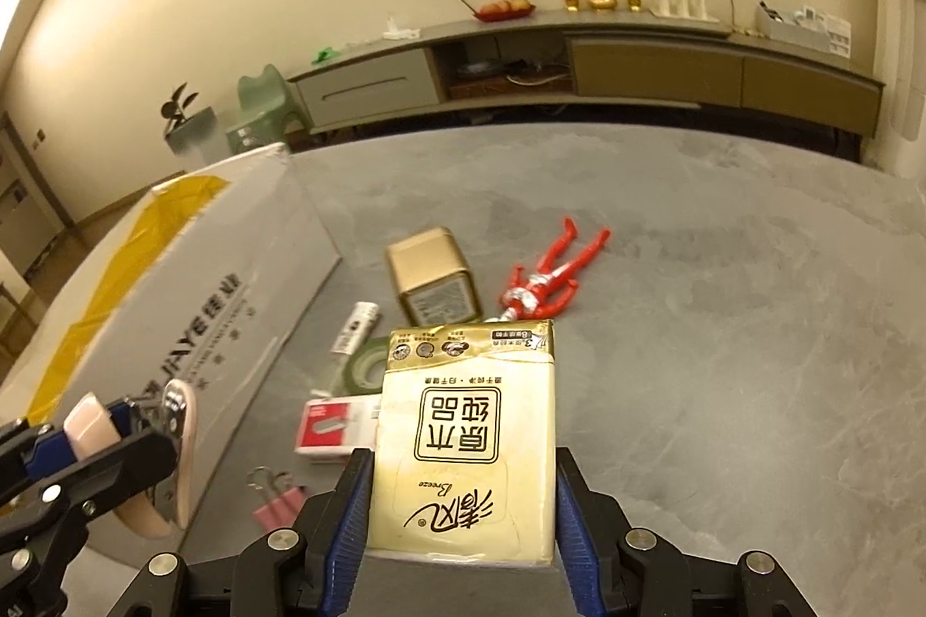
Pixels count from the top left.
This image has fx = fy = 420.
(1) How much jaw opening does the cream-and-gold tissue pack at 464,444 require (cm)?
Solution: Roughly 4.9 cm.
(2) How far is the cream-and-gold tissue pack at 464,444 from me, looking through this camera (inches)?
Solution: Roughly 4.4 in.
